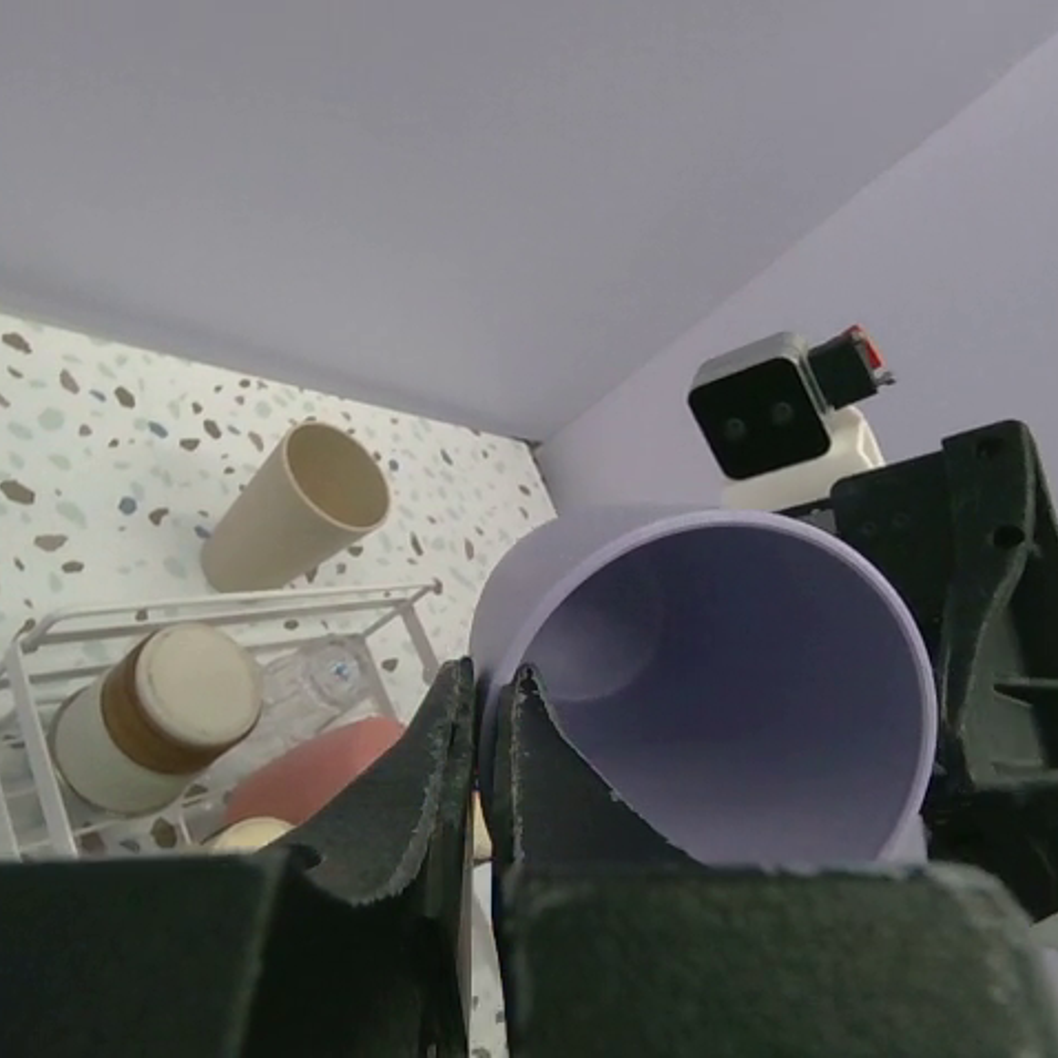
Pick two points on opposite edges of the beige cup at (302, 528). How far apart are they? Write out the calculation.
True span ≈ 7.2 cm
Opposite edges: (248, 482), (332, 554)
Span in the image = sqrt((332 - 248)^2 + (554 - 482)^2) = 111 px
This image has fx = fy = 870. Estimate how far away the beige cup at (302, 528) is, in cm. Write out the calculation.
Depth = focal length * true span / span in the image = 870 * 7.2 / 111 = 56.4 cm
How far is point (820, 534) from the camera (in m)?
0.141
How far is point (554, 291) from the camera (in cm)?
85.7
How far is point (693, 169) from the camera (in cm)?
78.1
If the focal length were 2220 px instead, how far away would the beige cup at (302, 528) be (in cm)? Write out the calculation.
Depth = focal length * true span / span in the image = 2220 * 7.2 / 111 = 144.0 cm
